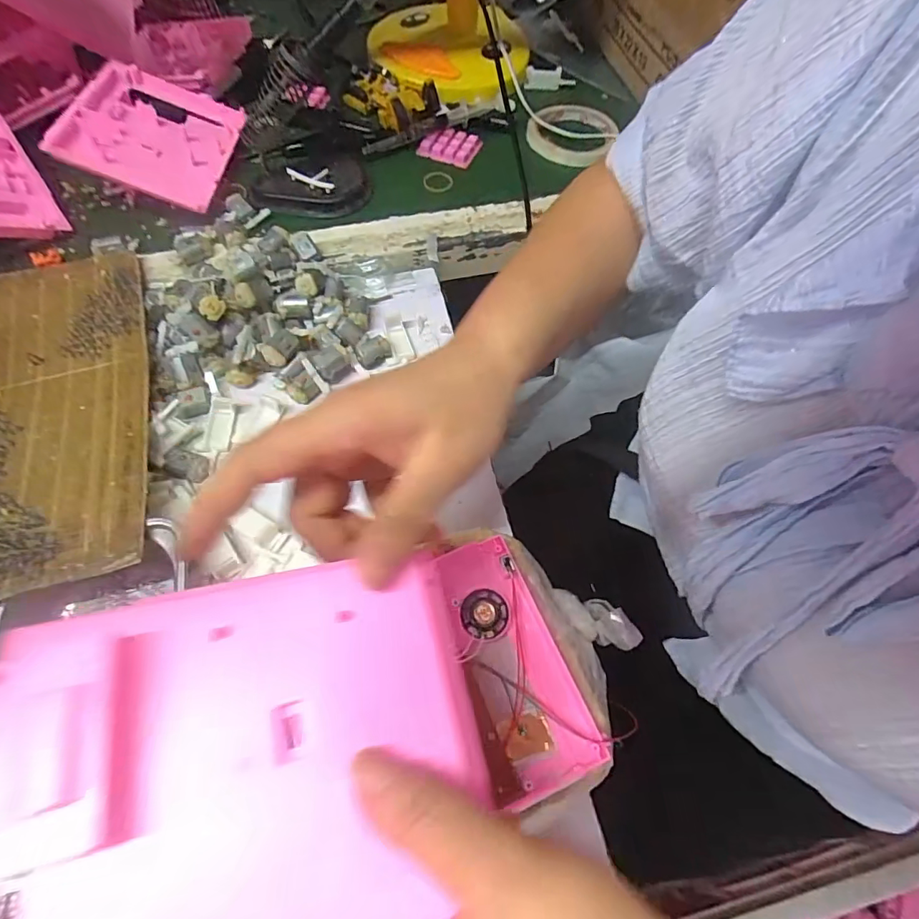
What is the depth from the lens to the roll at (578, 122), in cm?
55.0
